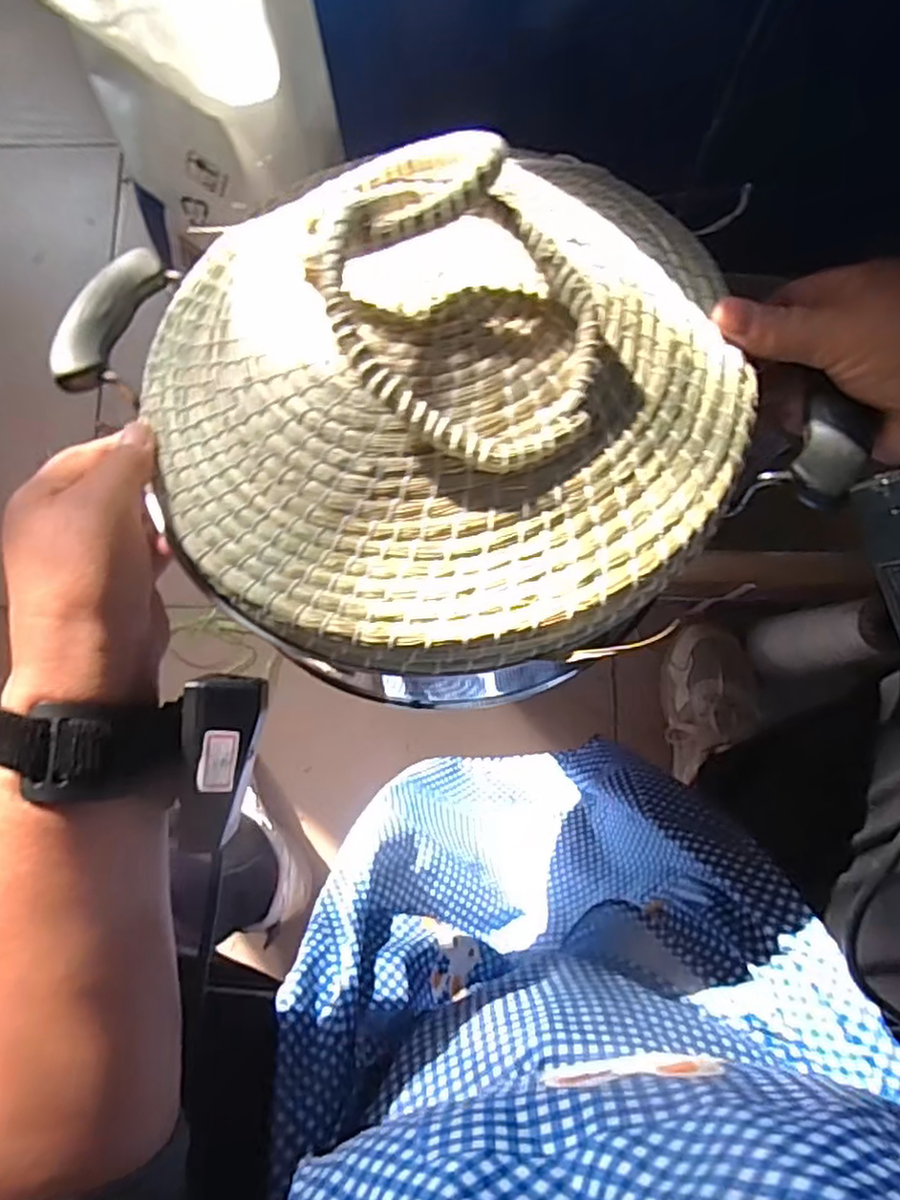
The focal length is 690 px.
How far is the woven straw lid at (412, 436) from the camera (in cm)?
28.5
